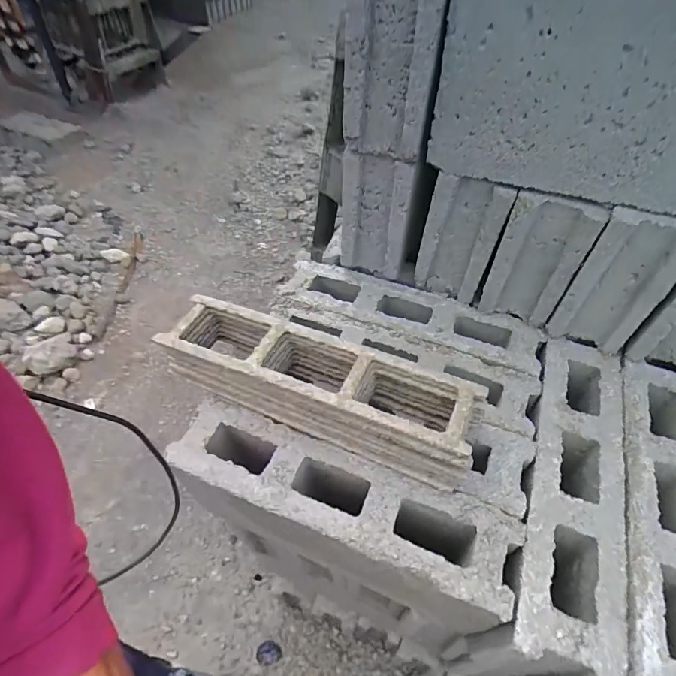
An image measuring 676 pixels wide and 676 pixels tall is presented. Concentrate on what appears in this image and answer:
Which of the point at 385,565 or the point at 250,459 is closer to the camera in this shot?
the point at 385,565

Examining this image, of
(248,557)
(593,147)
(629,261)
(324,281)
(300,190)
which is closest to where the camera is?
(593,147)

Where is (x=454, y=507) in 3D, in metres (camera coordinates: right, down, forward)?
(0.124, 0.179, 0.462)

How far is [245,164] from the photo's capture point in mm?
2700

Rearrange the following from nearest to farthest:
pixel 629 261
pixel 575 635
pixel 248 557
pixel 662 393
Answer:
pixel 575 635, pixel 629 261, pixel 662 393, pixel 248 557

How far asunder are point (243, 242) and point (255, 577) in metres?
1.514

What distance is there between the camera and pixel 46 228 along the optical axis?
6.666 ft

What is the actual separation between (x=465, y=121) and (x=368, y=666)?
1162 mm

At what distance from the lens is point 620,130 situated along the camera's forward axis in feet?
1.435

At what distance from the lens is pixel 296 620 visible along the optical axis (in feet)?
3.621

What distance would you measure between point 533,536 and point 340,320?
1.196 ft

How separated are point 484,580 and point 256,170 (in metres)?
2.696

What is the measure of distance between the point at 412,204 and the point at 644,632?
0.515m

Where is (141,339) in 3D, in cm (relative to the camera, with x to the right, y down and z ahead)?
(-76.8, 0.4, 170.9)

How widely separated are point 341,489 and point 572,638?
24.9 cm

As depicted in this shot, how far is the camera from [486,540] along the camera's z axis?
44.3 centimetres

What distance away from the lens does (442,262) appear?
0.648 meters

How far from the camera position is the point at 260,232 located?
7.312ft

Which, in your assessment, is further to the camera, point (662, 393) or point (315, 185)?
point (315, 185)

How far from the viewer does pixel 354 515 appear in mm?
463

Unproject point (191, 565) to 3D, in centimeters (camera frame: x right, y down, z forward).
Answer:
(-39.6, 61.2, 117.8)

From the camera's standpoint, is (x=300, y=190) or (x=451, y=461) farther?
(x=300, y=190)

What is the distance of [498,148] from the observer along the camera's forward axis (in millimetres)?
491
